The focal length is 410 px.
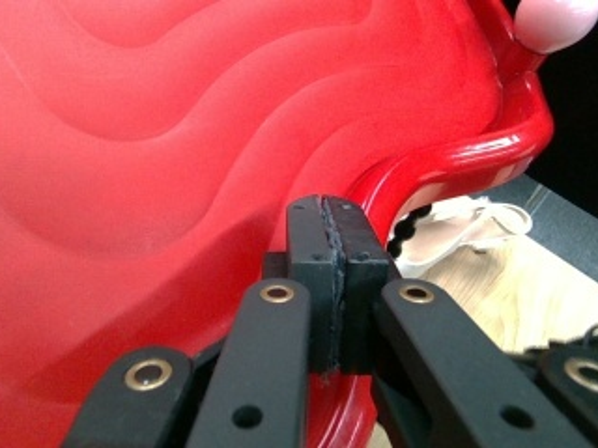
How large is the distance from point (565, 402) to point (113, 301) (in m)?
0.105

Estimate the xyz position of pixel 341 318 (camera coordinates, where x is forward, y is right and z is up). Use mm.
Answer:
(84, 9, -20)

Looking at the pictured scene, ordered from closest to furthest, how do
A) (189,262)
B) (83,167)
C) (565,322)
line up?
1. (83,167)
2. (189,262)
3. (565,322)

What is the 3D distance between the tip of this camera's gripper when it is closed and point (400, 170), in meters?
0.057

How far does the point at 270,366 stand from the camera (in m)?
0.056

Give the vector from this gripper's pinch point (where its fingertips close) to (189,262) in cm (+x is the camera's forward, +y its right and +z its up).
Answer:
(2.2, -4.2, -0.7)

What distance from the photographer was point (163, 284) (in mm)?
131

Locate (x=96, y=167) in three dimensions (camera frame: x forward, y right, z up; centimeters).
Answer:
(11.3, -5.8, 1.6)

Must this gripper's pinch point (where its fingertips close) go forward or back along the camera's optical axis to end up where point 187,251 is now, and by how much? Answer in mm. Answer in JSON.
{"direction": "forward", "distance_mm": 22}

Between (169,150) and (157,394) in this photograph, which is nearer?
(157,394)

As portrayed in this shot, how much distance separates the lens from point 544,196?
5.800 ft

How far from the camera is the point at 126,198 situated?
0.397 feet

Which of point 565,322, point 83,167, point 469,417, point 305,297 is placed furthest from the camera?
point 565,322

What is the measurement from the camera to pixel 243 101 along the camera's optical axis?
0.152 meters

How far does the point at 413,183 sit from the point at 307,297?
9.3 cm

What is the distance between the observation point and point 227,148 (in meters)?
0.146

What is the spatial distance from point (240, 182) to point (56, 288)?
0.068 metres

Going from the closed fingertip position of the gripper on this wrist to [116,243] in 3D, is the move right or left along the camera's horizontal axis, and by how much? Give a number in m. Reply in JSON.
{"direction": "left", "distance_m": 0.064}

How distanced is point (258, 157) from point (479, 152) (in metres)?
0.088

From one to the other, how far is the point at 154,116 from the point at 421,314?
0.354ft

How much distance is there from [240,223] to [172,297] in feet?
0.115

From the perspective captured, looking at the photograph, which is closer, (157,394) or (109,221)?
(157,394)

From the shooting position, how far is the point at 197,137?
14.2cm

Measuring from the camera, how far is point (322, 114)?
0.164 m

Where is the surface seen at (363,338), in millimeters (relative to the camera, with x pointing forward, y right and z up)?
(85, 13, -24)

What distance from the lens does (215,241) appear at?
0.459ft

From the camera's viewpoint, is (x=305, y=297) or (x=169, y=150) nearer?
(x=305, y=297)
